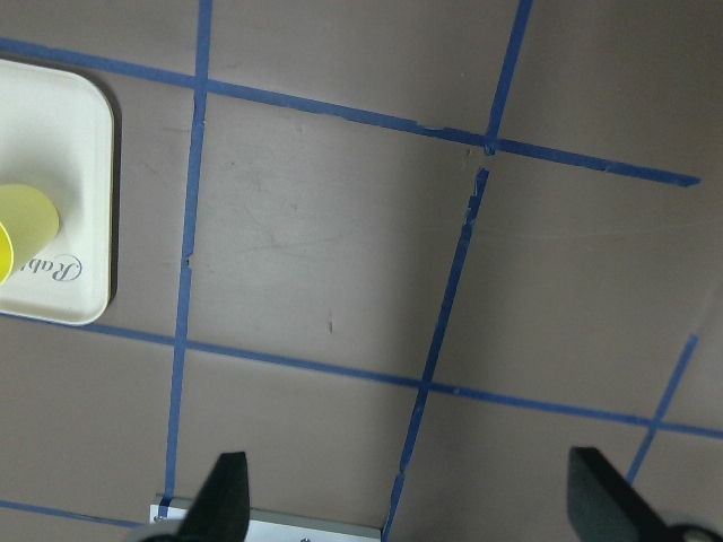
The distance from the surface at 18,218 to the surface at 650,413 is 59.9 cm.
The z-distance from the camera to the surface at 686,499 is 57.5 cm.
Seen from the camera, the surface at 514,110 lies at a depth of 42.6 cm.
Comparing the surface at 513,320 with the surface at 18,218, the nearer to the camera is the surface at 18,218.
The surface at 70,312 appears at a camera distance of 48.8 cm.
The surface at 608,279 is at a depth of 48.0 cm.
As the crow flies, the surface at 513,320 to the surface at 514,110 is 19.1 cm.
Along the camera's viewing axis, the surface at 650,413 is 53.3 cm out.
